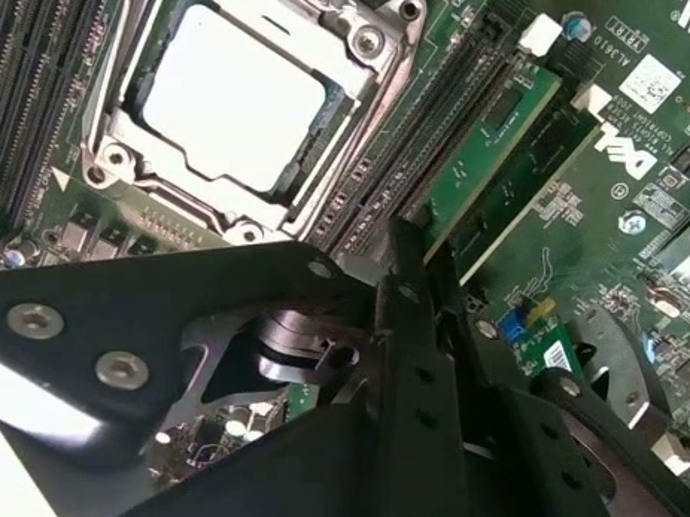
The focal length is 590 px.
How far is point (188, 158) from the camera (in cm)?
17.8
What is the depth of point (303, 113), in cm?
16.8
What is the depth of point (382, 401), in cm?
8.7
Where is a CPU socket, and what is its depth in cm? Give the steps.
Pixel: (251, 76)
Edge pixels: (112, 39), (371, 135)
Apparent span = √((371 − 112)² + (135 − 39)²) = 276 px
True span ≈ 7.8 cm
Distance = focal length × true span / apparent span = 590 × 7.8 / 276 = 16.7 cm
